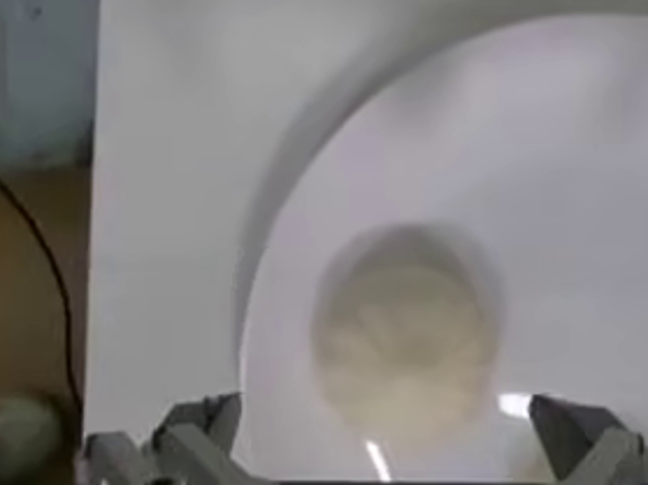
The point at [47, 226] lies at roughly 112.9cm from the camera.
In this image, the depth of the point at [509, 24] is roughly 35.0cm.
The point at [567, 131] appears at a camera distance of 33.8cm.
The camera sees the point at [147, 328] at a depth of 36.6cm.
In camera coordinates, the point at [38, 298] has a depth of 116.5cm.
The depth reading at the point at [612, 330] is 35.1cm.
